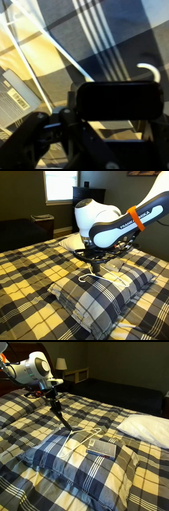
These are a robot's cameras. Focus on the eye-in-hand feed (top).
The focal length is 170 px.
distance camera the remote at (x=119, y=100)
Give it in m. 0.103
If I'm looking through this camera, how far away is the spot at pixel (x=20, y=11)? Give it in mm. 311
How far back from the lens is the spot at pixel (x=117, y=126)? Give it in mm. 407
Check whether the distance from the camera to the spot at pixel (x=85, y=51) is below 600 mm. yes
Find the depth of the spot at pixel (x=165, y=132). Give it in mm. 99
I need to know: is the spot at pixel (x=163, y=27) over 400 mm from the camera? no
